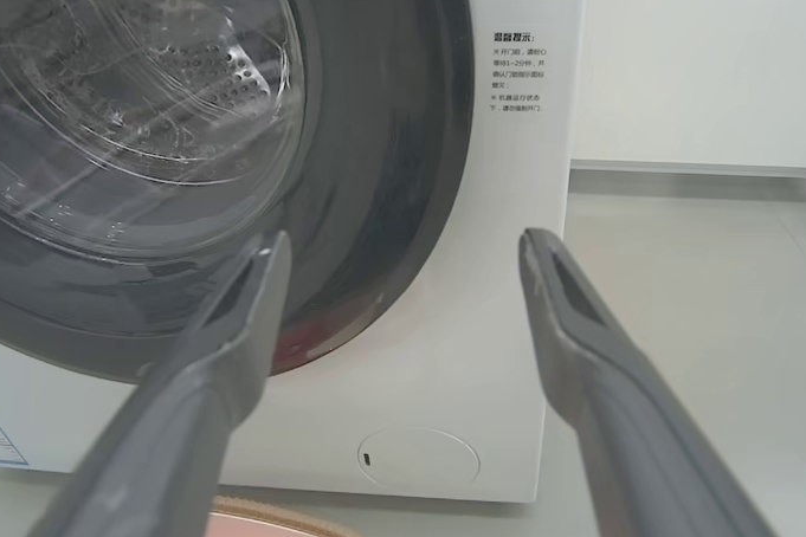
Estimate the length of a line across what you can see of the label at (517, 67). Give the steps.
Real span ≈ 4.6 cm
Edge pixels: (515, 114), (520, 31)
Span in the image = √((520 - 515)² + (114 - 31)²) = 83 px
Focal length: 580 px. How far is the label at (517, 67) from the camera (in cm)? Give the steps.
Distance from the camera = focal length × real span / span in the image = 580 × 4.6 / 83 = 32.1 cm
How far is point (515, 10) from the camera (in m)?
0.309
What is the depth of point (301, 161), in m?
0.358
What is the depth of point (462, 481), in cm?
53.2
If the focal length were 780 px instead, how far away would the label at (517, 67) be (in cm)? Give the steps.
Distance from the camera = focal length × real span / span in the image = 780 × 4.6 / 83 = 43.2 cm
